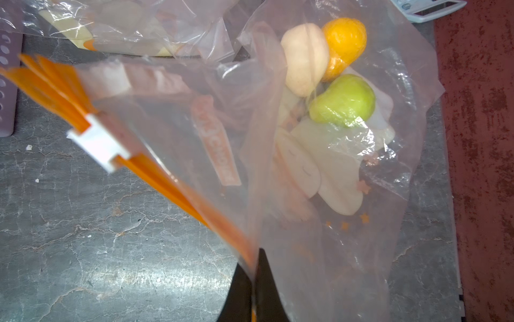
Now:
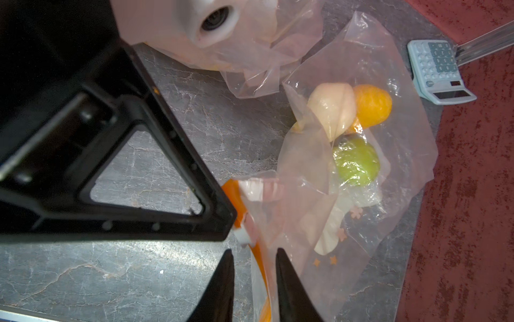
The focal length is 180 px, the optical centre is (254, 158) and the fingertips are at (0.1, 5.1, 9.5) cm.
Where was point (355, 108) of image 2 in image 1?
[328, 45]
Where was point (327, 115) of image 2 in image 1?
[298, 59]
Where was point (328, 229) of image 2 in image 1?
[346, 186]
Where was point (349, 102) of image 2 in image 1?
[318, 41]
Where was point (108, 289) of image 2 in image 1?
[104, 311]
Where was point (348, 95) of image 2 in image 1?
[315, 33]
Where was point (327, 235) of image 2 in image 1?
[347, 193]
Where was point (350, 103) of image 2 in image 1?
[320, 42]
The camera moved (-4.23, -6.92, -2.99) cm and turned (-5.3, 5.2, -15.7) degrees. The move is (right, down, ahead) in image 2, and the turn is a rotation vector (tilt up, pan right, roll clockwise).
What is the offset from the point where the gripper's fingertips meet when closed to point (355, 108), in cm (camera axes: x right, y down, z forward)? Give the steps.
In image 1: (328, 45)
Lens distortion: small
Corrected for the turn = (328, 45) rotated by (5.3, -5.2, 15.7) degrees = (343, 49)
Parallax in y = 49 − 108 = -59 px
Pixels from centre = 49 − 158 = -109 px
Depth = (focal length × move down − pixels from centre × move ahead) / parallax = (180 × (-6.92) − (-109) × (-2.99)) / (-59) = (-1245.6 − 325.91) / (-59) = -1571.51 / (-59) = 26.6 cm
Right of the camera ≈ 15.1 cm
Down from the camera ≈ -6.8 cm
From the fingertips = (right, down, depth) − fingertips = (15.1, -6.8, 26.6) − (0.1, 5.1, 9.5) = (15.0, -11.9, 17.1) cm
Would closing now pinch that exact spot? no
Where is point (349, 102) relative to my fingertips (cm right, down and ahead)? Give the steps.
In image 1: (318, 41)
Lens distortion: small
Corrected for the turn = (318, 41) rotated by (5.3, -5.2, 15.7) degrees = (335, 42)
Parallax in y = 42 − 102 = -60 px
Pixels from centre = 42 − 158 = -116 px
Depth = (focal length × move down − pixels from centre × move ahead) / parallax = (180 × (-6.92) − (-116) × (-2.99)) / (-60) = (-1245.6 − 346.84) / (-60) = -1592.44 / (-60) = 26.5 cm
Right of the camera ≈ 14.0 cm
Down from the camera ≈ -7.6 cm
From the fingertips = (right, down, depth) − fingertips = (14.0, -7.6, 26.5) − (0.1, 5.1, 9.5) = (13.9, -12.7, 17.0) cm
Would closing now pinch that exact spot? no
